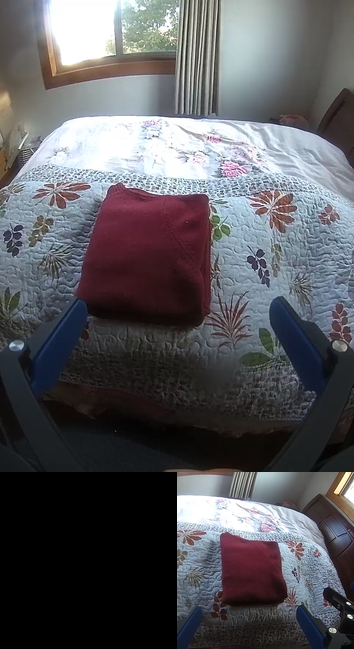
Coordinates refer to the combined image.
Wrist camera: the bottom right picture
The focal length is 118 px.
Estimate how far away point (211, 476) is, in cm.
137.9
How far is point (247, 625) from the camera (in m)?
0.390
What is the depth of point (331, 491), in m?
1.050
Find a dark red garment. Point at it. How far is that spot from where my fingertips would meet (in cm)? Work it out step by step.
Where the fingertips would meet: at (248, 604), depth ≈ 13.1 cm
Dark red garment: at (252, 572), depth ≈ 40.4 cm
Forward = object depth - fingertip depth = 40.4 - 13.1 = 27.3 cm
Right of the fingertips ≈ 1.1 cm
Down from the fingertips ≈ -3.6 cm
Distance = sqrt(forward^2 + right^2 + down^2) = sqrt(27.3^2 + 1.1^2 + (-3.6)^2) = 27.6 cm
